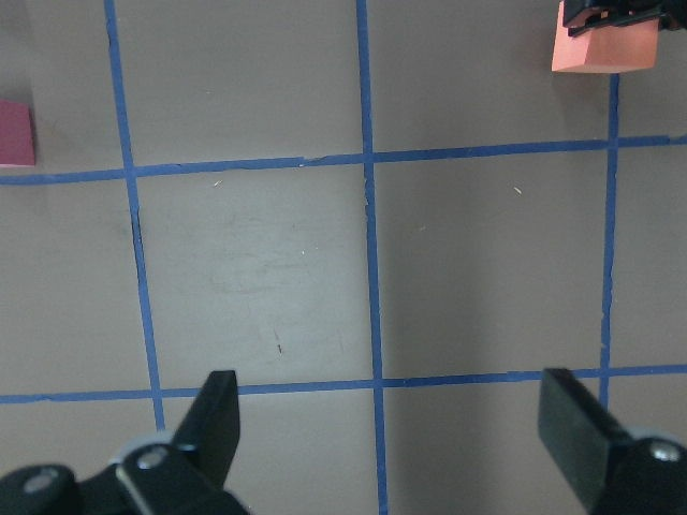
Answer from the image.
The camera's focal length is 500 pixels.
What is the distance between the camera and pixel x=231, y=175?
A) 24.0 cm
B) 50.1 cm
B
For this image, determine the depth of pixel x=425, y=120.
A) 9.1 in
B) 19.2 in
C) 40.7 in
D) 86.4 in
B
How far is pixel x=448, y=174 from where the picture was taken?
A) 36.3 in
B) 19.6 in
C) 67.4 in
B
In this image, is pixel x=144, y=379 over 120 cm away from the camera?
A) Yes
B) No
B
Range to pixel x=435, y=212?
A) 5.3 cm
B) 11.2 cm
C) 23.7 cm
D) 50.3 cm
D
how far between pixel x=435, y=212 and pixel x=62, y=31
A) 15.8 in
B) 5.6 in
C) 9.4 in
A
